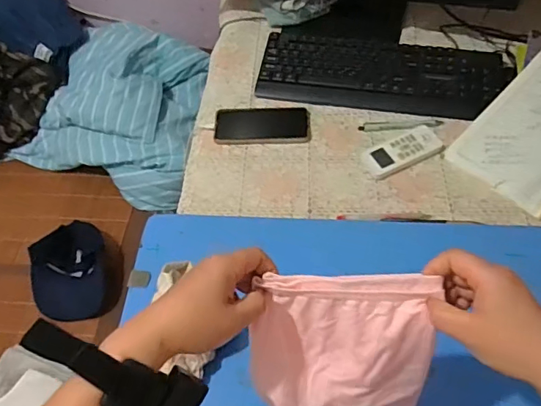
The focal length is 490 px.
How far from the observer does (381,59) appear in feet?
2.973

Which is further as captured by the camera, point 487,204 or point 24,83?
point 24,83

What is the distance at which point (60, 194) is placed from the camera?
1.231 meters

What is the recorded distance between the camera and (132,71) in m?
1.232

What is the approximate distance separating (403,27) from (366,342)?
774 mm

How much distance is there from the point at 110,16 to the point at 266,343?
1296 millimetres

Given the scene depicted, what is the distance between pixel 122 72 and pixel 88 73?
106 millimetres

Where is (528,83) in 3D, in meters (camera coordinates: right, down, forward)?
(0.432, -0.200, 0.824)

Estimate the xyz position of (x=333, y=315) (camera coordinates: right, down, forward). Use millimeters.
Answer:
(54, 95, 418)

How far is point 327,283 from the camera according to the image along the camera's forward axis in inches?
16.07

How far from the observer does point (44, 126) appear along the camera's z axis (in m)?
1.253

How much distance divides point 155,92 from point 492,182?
80.2cm

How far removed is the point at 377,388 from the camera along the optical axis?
441 mm

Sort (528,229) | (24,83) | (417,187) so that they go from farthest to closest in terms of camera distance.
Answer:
1. (24,83)
2. (417,187)
3. (528,229)

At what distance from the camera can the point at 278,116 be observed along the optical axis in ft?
2.877

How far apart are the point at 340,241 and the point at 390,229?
0.254 ft

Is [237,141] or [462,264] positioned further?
[237,141]

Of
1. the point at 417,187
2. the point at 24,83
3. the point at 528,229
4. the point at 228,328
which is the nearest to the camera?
the point at 228,328

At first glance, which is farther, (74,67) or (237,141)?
(74,67)

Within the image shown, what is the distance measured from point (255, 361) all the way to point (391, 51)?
0.678 metres

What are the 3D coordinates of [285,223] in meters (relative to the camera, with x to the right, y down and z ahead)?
(0.023, 0.032, 0.763)

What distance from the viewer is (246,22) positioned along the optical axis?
1.051 metres

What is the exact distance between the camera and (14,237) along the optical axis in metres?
1.178
